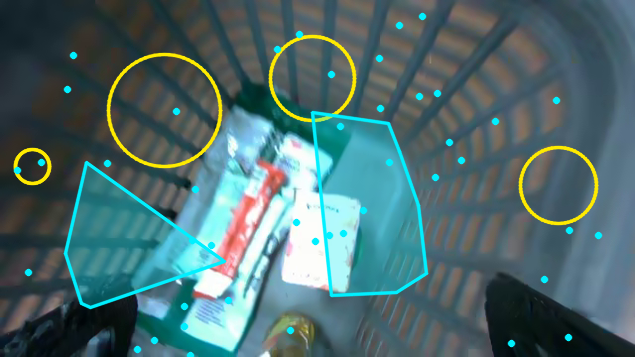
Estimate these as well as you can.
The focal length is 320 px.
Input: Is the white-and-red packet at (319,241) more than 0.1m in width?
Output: No
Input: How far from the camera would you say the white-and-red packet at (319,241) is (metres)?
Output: I'd say 0.247m.
